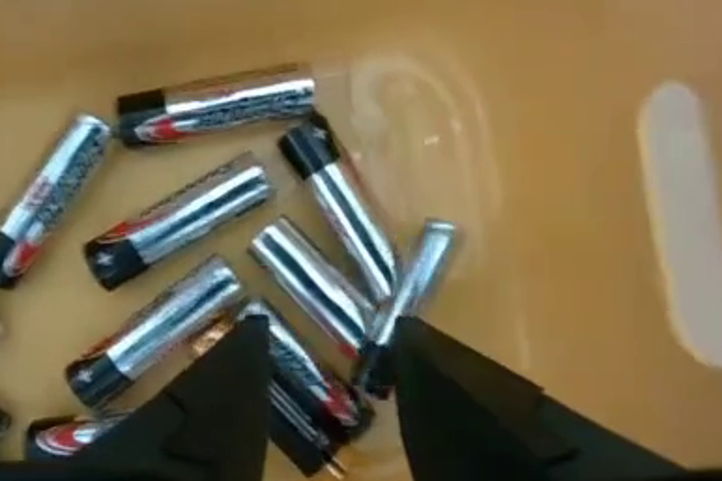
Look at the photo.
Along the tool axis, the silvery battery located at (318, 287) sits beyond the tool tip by 4 centimetres.
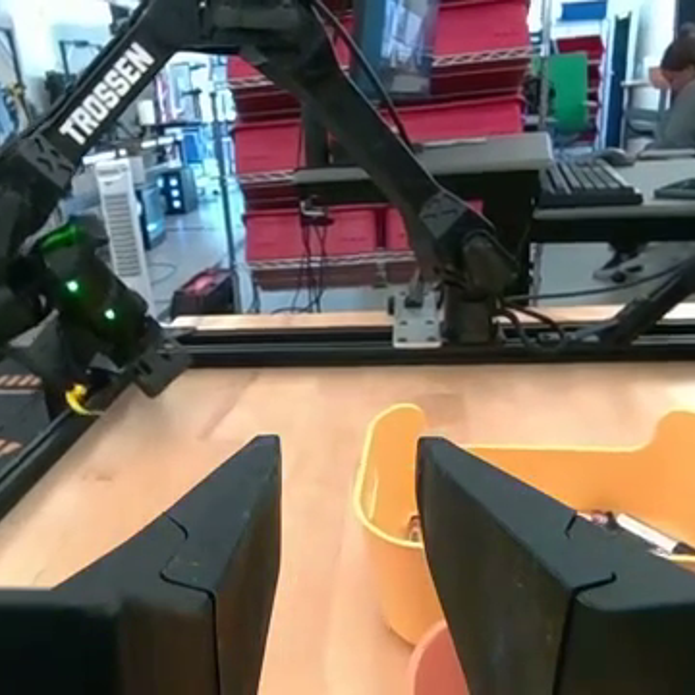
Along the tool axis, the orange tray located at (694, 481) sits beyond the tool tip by 22 centimetres.
